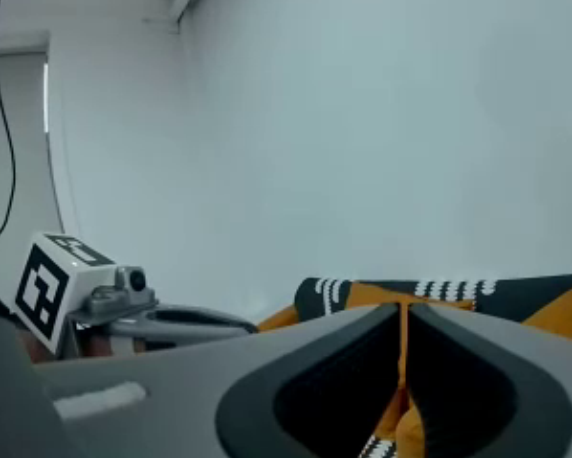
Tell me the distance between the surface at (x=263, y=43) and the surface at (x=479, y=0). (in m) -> 1.151 m
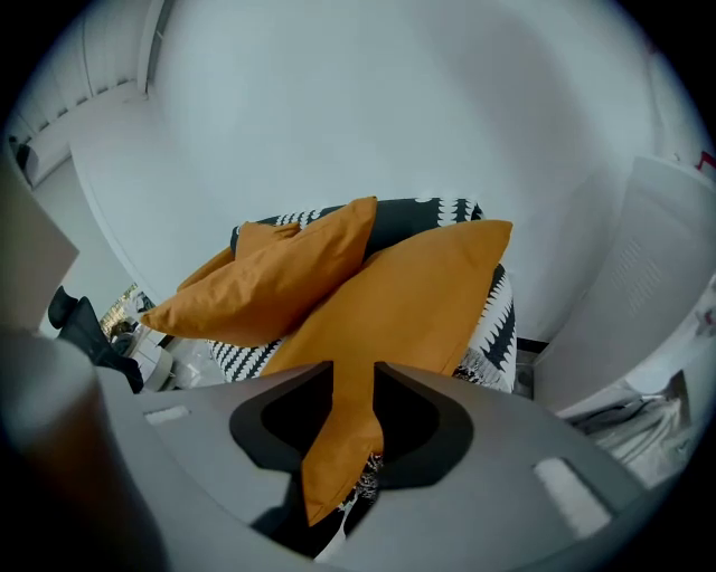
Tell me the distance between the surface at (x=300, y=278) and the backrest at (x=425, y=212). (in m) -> 0.349 m
